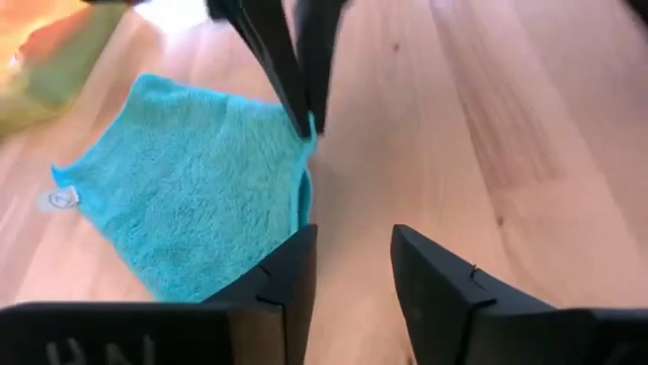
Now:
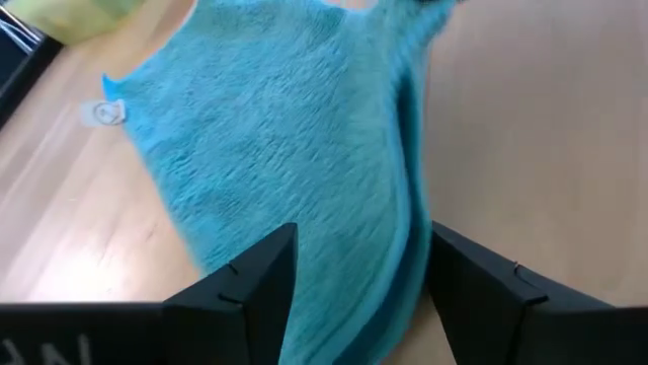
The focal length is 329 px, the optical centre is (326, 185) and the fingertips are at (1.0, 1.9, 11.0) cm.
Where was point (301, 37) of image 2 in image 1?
[212, 123]
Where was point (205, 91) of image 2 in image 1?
[146, 171]
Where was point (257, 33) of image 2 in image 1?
[180, 122]
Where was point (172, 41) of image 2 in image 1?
[111, 130]
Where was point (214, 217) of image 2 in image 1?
[166, 263]
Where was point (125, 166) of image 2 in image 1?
[87, 240]
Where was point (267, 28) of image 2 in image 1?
[186, 118]
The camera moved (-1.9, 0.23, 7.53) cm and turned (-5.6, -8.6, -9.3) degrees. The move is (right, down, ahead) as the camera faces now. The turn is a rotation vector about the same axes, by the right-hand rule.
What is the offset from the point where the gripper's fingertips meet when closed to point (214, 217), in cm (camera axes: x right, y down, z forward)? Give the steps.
Match in image 1: (166, 263)
Lens distortion: small, but the point shifts too little to triangulate reliably
Depth by eye ≈ 15.7 cm
Right of the camera = (x − centre x) × depth ÷ focal length = (214 − 326) × 15.7 ÷ 329 = -5.3 cm
Down from the camera = (y − centre y) × depth ÷ focal length = (217 − 185) × 15.7 ÷ 329 = 1.5 cm
Offset = (right, down, depth) − fingertips = (-5.3, 1.5, 15.7) − (1.0, 1.9, 11.0) = (-6.3, -0.4, 4.7) cm
Is that point where the fingertips would close? no
